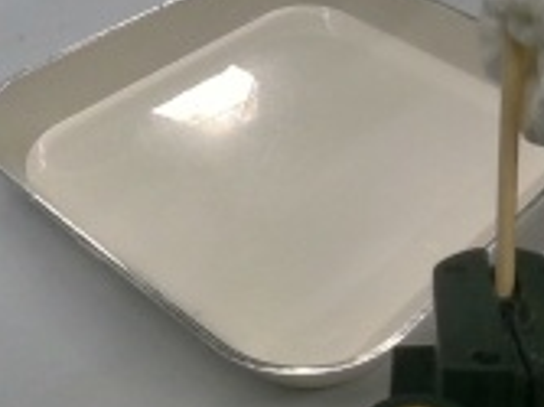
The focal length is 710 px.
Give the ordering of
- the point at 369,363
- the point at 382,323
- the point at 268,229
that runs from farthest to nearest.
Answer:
the point at 268,229 → the point at 382,323 → the point at 369,363

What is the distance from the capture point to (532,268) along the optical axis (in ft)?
0.326

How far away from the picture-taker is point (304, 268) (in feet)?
0.642

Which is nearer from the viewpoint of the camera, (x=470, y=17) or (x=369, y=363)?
(x=369, y=363)

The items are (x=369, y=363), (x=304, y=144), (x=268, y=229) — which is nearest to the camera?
(x=369, y=363)

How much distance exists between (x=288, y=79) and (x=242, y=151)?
0.040 meters

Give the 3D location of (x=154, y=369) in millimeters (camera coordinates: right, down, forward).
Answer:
(-28, 41, 180)

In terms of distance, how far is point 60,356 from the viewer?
18.6 cm

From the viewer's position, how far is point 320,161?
0.740ft

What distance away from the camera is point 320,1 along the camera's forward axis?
288mm

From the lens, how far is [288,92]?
0.252 metres

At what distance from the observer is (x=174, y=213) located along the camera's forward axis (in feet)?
0.706

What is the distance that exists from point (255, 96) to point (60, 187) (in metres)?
0.069

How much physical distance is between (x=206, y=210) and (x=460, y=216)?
0.244 feet

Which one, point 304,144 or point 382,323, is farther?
point 304,144

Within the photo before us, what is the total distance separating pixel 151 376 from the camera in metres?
0.179

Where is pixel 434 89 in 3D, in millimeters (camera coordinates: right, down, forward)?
(58, -40, 247)

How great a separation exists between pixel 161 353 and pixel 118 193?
0.193 ft

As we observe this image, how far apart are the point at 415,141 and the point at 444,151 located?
0.010 m

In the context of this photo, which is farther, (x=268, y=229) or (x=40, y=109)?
(x=40, y=109)

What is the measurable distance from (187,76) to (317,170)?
0.067 metres

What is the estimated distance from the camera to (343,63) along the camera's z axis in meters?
0.262

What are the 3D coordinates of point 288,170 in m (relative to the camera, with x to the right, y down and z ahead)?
(0.006, -0.010, 0.224)
